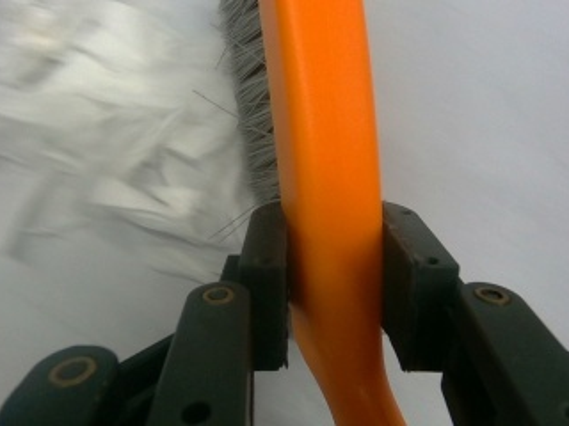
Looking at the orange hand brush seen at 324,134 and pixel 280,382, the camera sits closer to the orange hand brush seen at 324,134.
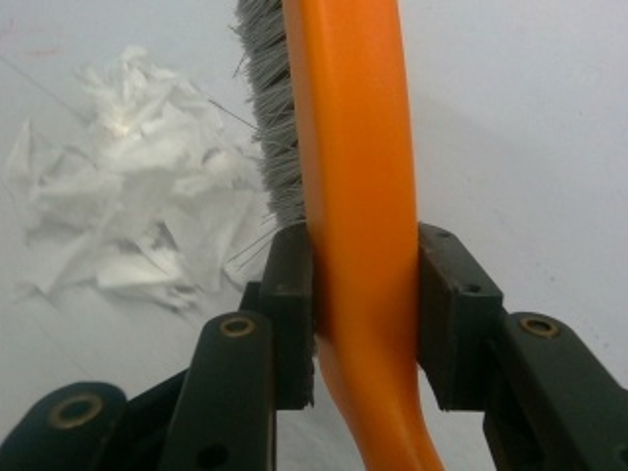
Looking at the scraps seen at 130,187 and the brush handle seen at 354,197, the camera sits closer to the brush handle.
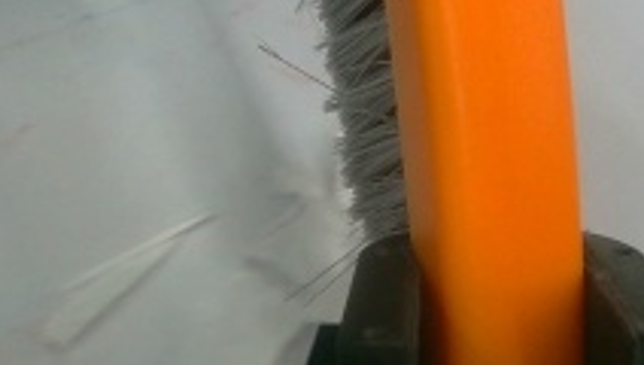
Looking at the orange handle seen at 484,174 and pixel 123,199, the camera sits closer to the orange handle seen at 484,174.
